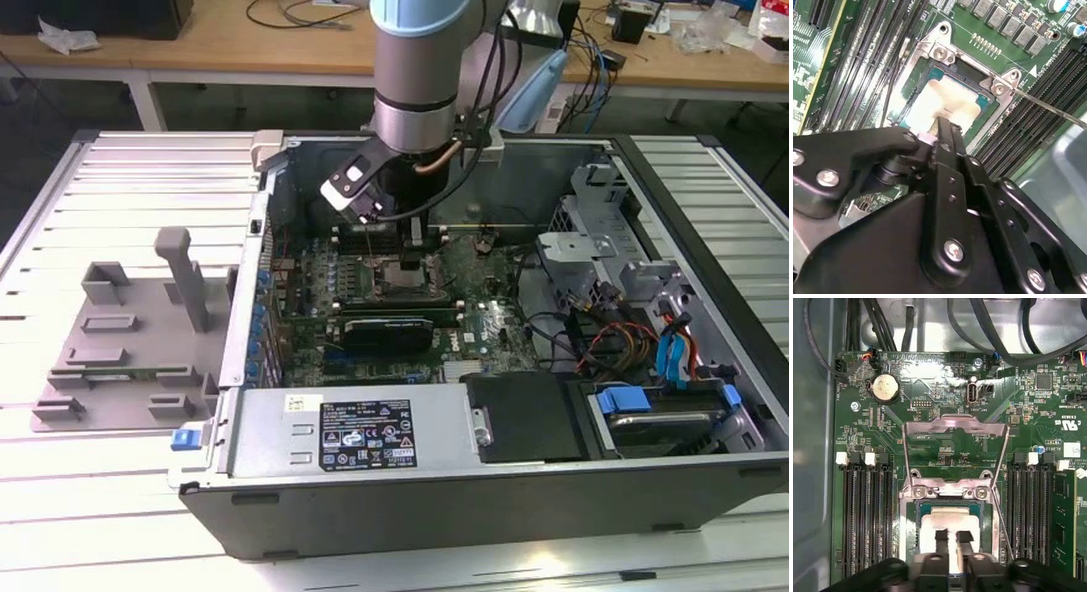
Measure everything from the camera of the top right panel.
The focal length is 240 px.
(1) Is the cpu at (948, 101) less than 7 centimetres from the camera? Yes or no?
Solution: No.
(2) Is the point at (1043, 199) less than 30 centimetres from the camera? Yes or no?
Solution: Yes.
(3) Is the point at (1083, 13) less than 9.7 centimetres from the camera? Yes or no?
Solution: No.
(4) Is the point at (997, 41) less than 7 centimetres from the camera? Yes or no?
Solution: No.
